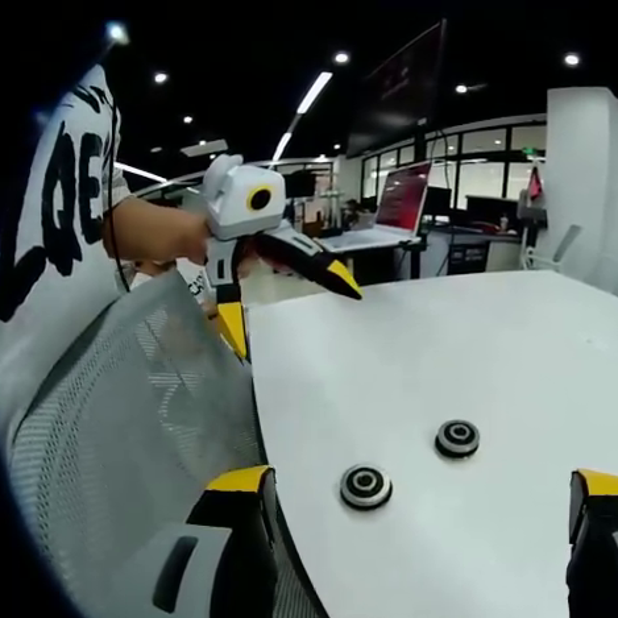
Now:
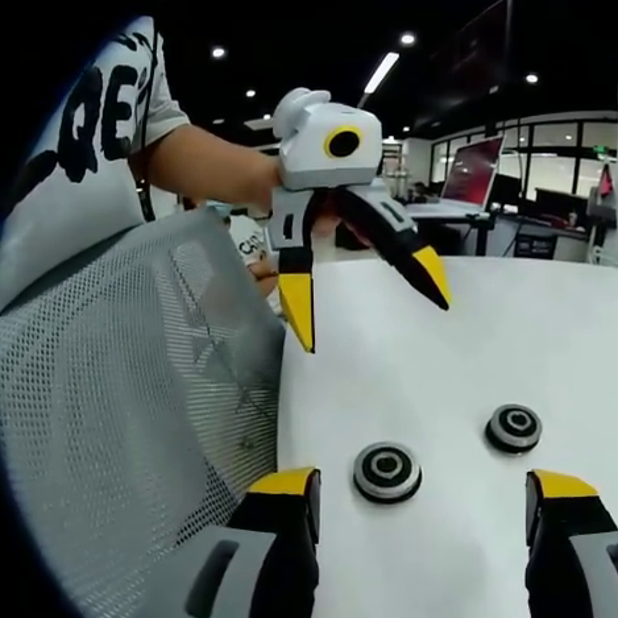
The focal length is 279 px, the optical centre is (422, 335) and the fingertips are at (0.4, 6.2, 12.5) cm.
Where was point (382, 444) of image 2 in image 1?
[359, 466]
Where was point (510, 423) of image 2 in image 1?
[453, 435]
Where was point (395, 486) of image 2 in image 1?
[373, 496]
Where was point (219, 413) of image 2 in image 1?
[204, 456]
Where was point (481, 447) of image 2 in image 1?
[434, 456]
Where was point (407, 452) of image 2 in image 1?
[378, 469]
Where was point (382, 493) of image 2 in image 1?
[364, 502]
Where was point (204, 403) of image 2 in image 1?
[191, 450]
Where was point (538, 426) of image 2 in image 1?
[476, 434]
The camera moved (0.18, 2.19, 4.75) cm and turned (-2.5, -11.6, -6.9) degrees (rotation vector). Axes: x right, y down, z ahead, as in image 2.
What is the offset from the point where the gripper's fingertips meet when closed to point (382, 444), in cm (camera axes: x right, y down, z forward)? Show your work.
In image 1: (359, 466)
Lens distortion: too large to triangulate
Depth by eye ≈ 17.8 cm
Right of the camera ≈ -2.7 cm
Down from the camera ≈ 7.4 cm
From the fingertips = (right, down, depth) - fingertips = (-2.7, 7.4, 17.8) - (0.4, 6.2, 12.5) = (-3.1, 1.2, 5.3) cm
Between the fingers? no
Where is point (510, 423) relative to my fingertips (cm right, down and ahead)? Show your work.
In image 1: (453, 435)
Lens distortion: too large to triangulate
Depth by eye ≈ 19.6 cm
Right of the camera ≈ 6.6 cm
Down from the camera ≈ 6.6 cm
From the fingertips = (right, down, depth) - fingertips = (6.6, 6.6, 19.6) - (0.4, 6.2, 12.5) = (6.2, 0.4, 7.1) cm
Between the fingers? no
